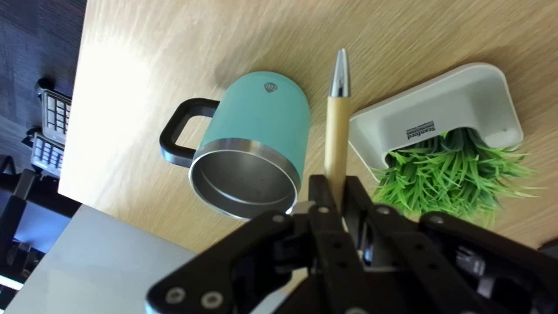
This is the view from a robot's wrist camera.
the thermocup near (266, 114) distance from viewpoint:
0.256 metres
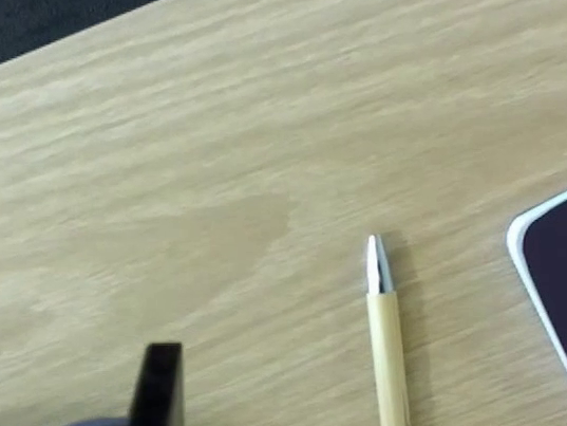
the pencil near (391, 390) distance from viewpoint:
0.288 metres
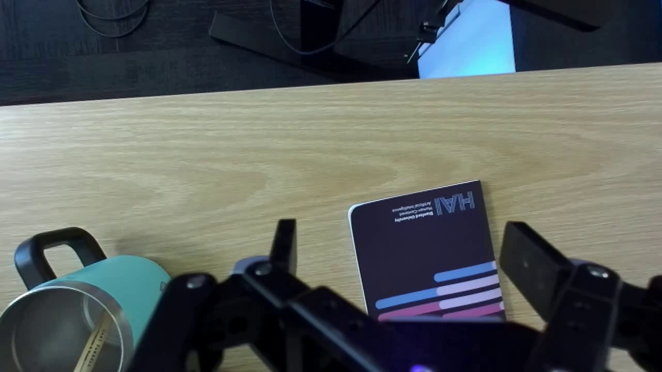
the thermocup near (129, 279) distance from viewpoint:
0.301 metres
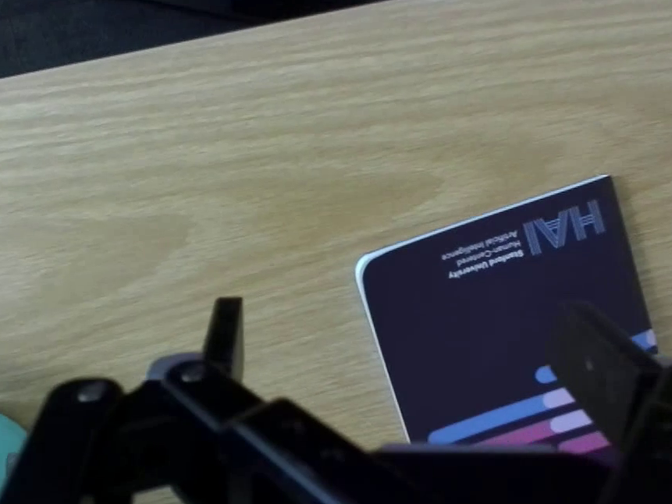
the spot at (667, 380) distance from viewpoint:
0.119 metres
